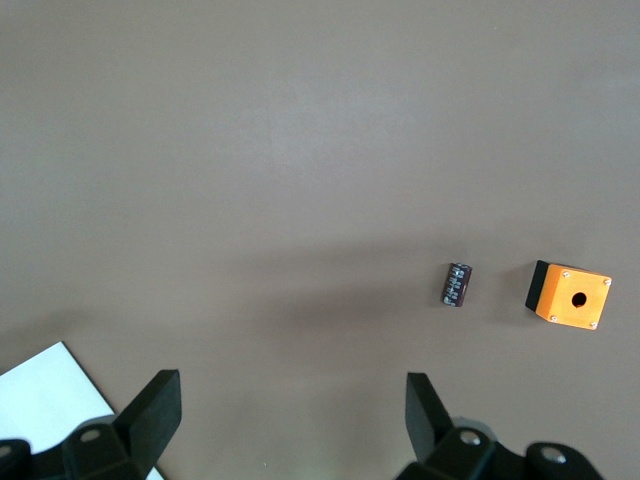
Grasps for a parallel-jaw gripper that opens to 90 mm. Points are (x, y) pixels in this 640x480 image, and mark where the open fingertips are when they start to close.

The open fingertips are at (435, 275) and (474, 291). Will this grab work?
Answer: Yes

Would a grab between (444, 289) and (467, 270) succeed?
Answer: No

